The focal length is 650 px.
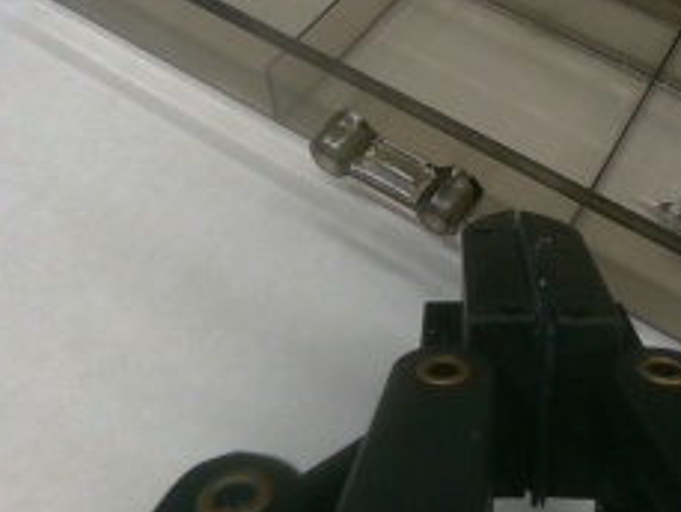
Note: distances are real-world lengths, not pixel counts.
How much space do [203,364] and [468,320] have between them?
7.2 cm

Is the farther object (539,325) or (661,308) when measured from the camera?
(661,308)

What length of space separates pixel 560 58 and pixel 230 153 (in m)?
0.088

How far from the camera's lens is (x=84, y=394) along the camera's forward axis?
12.8cm

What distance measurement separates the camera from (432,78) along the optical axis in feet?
0.531

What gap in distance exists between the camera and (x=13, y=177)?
15.3 centimetres

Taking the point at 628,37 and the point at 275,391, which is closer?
the point at 275,391

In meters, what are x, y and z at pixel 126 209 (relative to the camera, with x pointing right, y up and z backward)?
(-0.045, 0.010, -0.147)

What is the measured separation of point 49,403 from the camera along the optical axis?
128 millimetres

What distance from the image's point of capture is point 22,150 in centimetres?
15.7

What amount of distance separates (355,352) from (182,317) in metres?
0.035

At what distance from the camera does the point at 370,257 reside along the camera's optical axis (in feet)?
0.453

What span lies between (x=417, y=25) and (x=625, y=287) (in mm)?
92

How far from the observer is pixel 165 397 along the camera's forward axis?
5.00 inches

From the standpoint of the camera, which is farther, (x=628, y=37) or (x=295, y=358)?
(x=628, y=37)

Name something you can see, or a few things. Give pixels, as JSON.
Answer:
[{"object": "small clear bar handle", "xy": [397, 171]}]

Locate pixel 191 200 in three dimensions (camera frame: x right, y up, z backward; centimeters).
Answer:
(-3.1, 1.2, -14.7)

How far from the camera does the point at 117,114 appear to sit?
0.526ft
